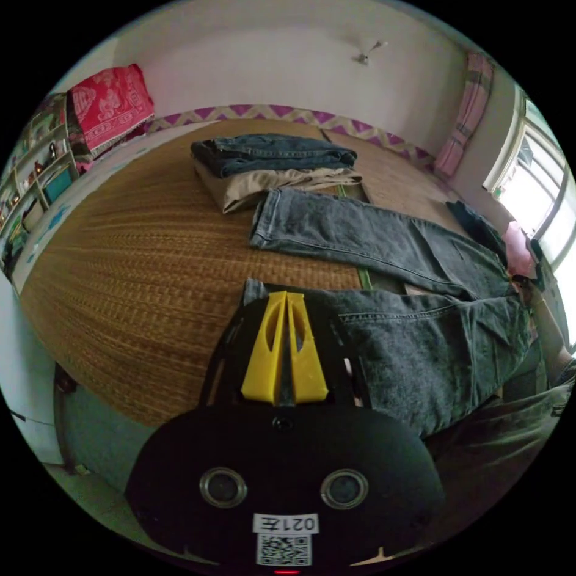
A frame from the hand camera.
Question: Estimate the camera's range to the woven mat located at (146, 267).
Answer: Approx. 22.2 cm

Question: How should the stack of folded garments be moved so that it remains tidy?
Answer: Lift it from underneath, keeping it level.

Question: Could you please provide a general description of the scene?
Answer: A gripper is positioned above a woven surface on which a pair of jeans is spread out beside a stack of folded garments. Shelves and a patterned cloth are visible on the left, while a bright window and a curtain are on the right.

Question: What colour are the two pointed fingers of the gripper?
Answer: The gripper's fingers are yellow.

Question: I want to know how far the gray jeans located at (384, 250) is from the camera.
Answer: Approx. 30.5 cm

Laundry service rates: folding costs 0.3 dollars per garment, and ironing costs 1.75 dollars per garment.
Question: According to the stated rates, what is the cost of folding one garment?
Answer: 0.3 dollars

